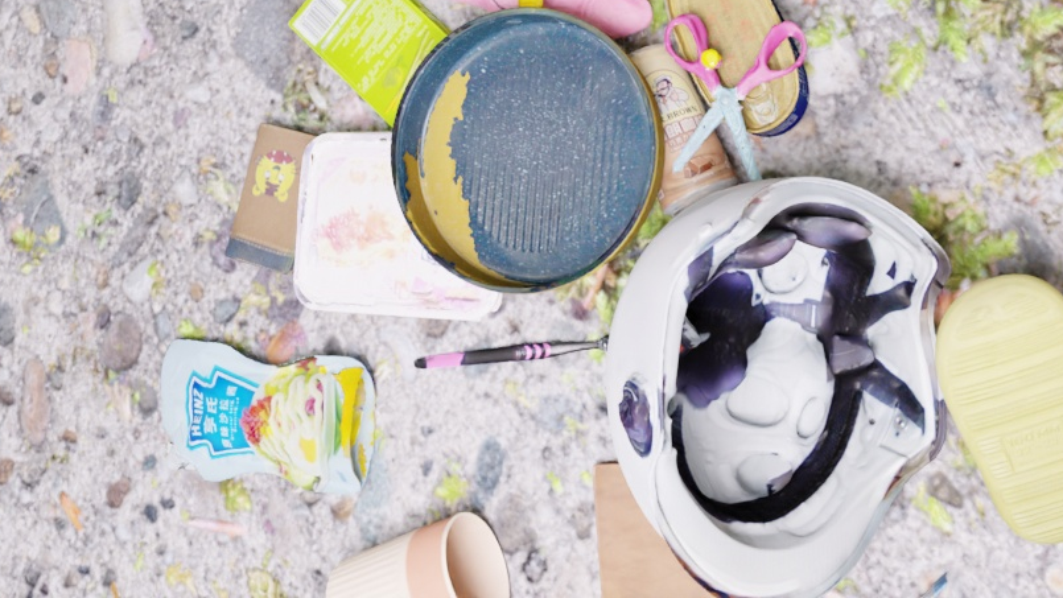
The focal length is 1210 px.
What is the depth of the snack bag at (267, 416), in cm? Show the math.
Edge pixels: (159, 405), (376, 430)
Physical span ≈ 17.3 cm
Span in the image = sqrt((376 - 159)^2 + (430 - 405)^2) = 218 px
Distance = focal length * physical span / span in the image = 1210 * 17.3 / 218 = 96.0 cm
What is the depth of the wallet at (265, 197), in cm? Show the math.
Edge pixels: (291, 128), (257, 263)
Physical span ≈ 11.3 cm
Span in the image = sqrt((291 - 257)^2 + (263 - 128)^2) = 139 px
Distance = focal length * physical span / span in the image = 1210 * 11.3 / 139 = 98.4 cm
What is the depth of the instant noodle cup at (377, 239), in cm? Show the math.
Edge pixels: (296, 293), (504, 295)
Physical span ≈ 15.8 cm
Span in the image = sqrt((504 - 296)^2 + (295 - 293)^2) = 208 px
Distance = focal length * physical span / span in the image = 1210 * 15.8 / 208 = 91.9 cm
